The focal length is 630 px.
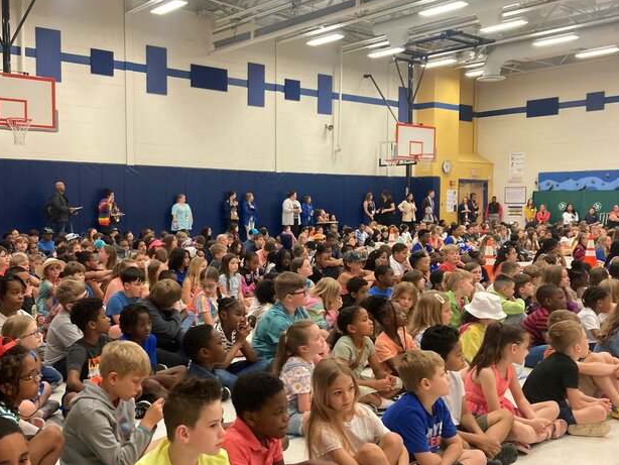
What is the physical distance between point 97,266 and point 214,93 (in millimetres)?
10555

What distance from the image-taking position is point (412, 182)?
895 inches

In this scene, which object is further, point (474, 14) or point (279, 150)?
point (279, 150)

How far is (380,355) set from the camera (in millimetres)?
4798

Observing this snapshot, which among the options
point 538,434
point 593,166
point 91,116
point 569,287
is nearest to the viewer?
point 538,434

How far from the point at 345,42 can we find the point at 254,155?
16.7 feet

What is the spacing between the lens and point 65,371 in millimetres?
4916

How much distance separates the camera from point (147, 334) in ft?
14.9

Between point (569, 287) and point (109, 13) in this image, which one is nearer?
point (569, 287)

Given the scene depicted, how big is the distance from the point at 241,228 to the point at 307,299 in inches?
480

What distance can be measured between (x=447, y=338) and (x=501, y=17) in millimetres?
14450

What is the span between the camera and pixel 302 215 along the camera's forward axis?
19.1 m

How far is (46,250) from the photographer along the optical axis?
11.5m

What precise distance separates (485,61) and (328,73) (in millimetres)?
5212

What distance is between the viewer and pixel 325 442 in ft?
9.73

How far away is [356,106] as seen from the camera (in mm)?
20948

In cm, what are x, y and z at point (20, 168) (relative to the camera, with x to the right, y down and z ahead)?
(-654, -144, 1385)

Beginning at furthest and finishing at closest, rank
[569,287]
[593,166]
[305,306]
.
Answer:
1. [593,166]
2. [569,287]
3. [305,306]

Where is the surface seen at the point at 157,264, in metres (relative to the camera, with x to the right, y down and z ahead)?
(-1.66, 0.35, 6.75)

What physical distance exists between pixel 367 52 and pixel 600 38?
695cm

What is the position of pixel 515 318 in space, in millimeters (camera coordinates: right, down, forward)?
(2049, 857, 6361)

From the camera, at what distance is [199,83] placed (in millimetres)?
16985

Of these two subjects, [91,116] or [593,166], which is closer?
[91,116]
